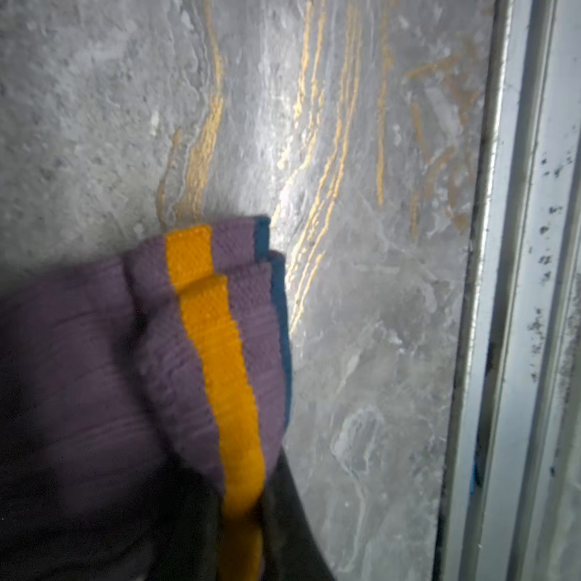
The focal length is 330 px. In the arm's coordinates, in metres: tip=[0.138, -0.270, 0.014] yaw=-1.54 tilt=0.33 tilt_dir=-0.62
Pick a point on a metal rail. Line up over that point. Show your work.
Metal rail: pixel (541, 301)
Going straight down, the gripper lands at: (234, 434)
Offset right in the picture ≈ 0.124 m
Offset up in the picture ≈ 0.032 m
Picture right, in the arm's axes = (cos(yaw), sin(yaw)) = (cos(-1.54), sin(-1.54)) = (0.031, -1.000)
Picture up, in the arm's axes = (-sin(yaw), cos(yaw)) = (1.000, 0.031)
Move = offset right * picture right + offset up * picture up = 0.124 * (0.031, -1.000) + 0.032 * (1.000, 0.031) = (0.036, -0.123) m
Target = tip + move = (0.138, -0.270) + (0.036, -0.123) = (0.174, -0.393) m
Distance to move = sqrt(0.036^2 + (-0.123)^2) = 0.128 m
Lined up to begin with (within 0.02 m)? 0.128 >= 0.02, so no
